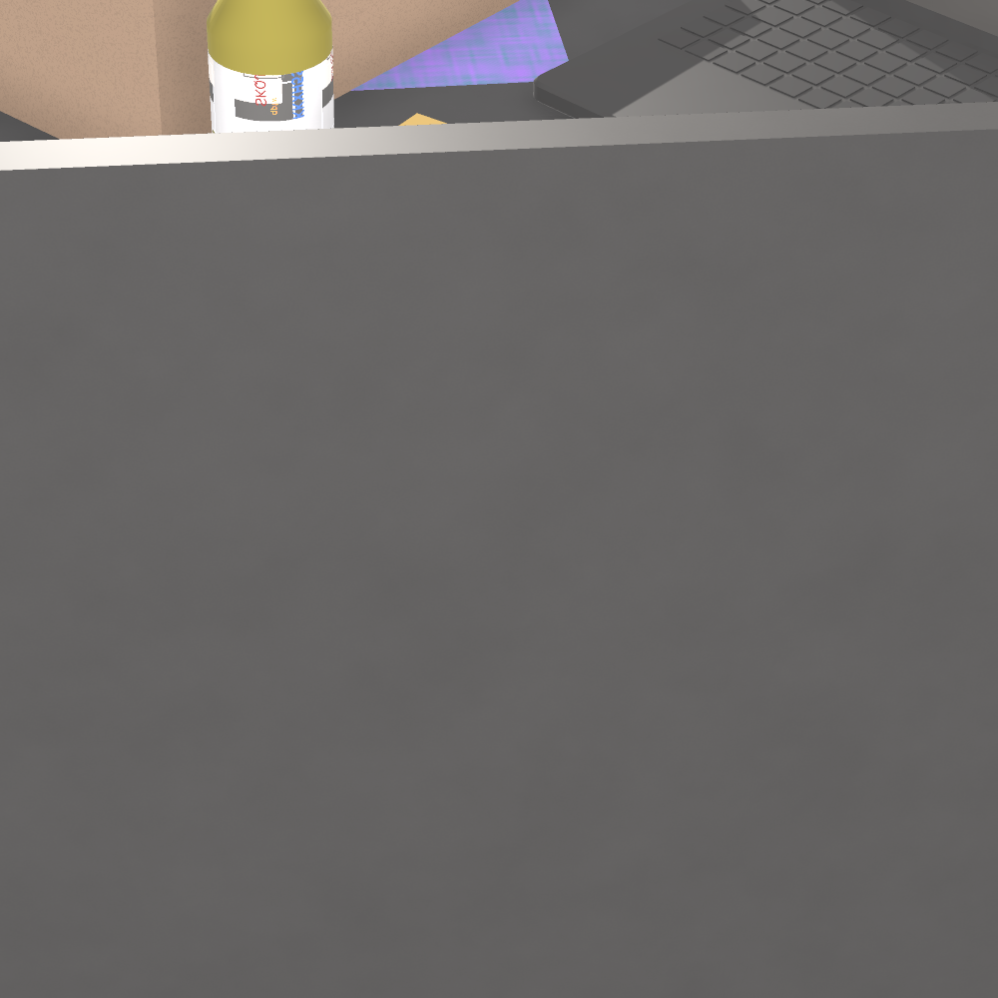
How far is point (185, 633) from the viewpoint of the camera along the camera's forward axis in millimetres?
1011

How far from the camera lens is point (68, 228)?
0.895m

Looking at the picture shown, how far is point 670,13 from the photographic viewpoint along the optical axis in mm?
1403

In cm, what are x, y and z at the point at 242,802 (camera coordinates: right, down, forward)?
(-10.7, 12.7, 107.0)

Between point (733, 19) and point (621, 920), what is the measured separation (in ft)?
1.710

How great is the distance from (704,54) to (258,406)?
500 mm

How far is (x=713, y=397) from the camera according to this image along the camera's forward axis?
973mm

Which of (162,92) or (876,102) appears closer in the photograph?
(162,92)

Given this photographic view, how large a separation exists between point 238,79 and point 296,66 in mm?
28

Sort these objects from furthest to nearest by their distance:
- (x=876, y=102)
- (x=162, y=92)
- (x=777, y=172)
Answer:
(x=876, y=102), (x=162, y=92), (x=777, y=172)

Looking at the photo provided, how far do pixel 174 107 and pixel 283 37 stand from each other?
8.9cm

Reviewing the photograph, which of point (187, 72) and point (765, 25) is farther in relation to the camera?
point (765, 25)

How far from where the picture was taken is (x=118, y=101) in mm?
1257

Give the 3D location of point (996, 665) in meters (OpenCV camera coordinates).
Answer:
(0.208, 0.069, 1.074)

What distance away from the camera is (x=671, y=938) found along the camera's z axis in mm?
1151

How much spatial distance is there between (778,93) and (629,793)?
422mm

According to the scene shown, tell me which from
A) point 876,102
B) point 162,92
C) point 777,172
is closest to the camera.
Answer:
point 777,172

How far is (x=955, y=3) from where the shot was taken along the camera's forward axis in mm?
1382

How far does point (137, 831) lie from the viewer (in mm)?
1073

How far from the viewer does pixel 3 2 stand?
1280 millimetres

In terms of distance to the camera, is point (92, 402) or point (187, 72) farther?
point (187, 72)

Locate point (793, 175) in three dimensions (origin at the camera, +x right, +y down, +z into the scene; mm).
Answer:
(105, -116, 918)

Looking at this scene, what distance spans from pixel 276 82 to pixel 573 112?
194 mm
